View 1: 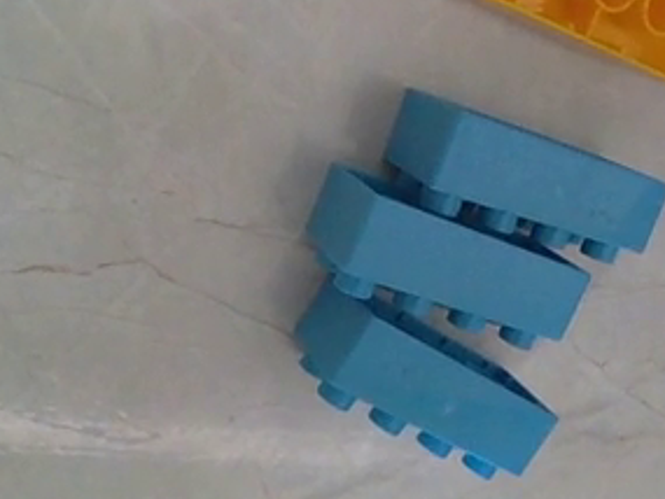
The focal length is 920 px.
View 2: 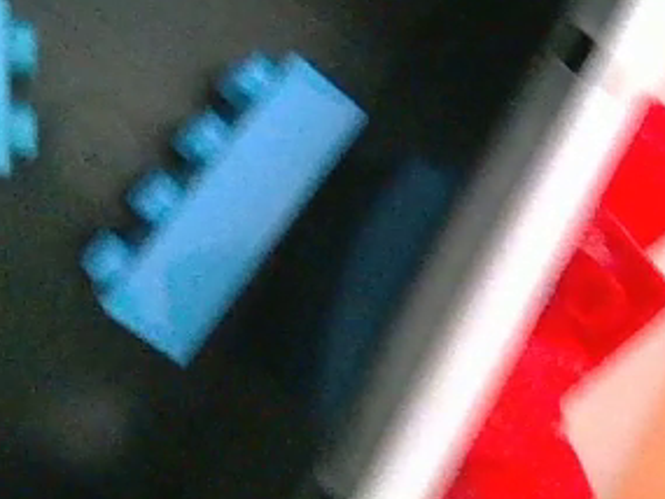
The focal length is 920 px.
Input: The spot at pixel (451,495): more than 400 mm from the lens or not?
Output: no
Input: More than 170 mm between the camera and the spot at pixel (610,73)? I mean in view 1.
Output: yes
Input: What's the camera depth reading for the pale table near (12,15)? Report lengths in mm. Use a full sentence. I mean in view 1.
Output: Relative to the camera, the pale table near (12,15) sits at a depth of 197 mm.
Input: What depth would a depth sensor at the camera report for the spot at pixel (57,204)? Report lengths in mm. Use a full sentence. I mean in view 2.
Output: The spot at pixel (57,204) has a depth from the camera of 204 mm.
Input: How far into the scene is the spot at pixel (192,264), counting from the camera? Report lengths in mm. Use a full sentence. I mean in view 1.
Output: Along the camera's viewing axis, the spot at pixel (192,264) is 226 mm out.
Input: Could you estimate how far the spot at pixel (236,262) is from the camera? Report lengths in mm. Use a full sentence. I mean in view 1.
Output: The camera's distance to the spot at pixel (236,262) comes out to 229 mm.
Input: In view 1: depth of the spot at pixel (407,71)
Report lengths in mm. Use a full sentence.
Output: The estimated depth of the spot at pixel (407,71) from the camera is 227 mm.
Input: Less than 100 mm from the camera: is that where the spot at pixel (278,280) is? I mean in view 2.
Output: no
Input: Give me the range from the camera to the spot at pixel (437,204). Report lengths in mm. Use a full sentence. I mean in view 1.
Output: Along the camera's viewing axis, the spot at pixel (437,204) is 209 mm out.
